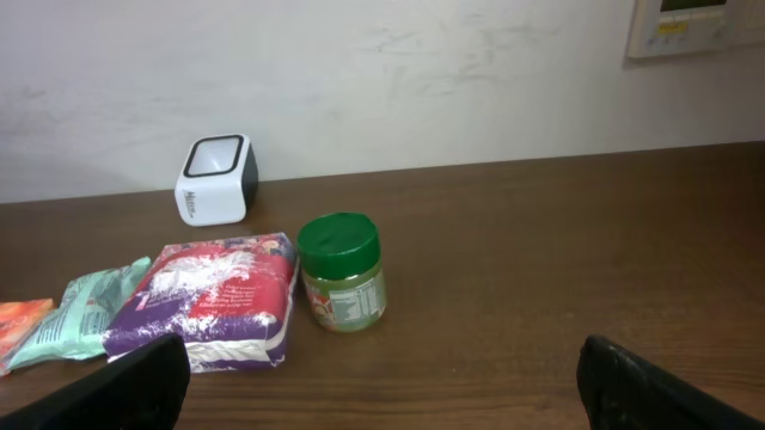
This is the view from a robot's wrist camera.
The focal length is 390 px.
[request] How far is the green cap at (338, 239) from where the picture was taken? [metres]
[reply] 0.307 metres.
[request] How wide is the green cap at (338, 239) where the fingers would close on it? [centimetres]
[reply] 6.4 centimetres.
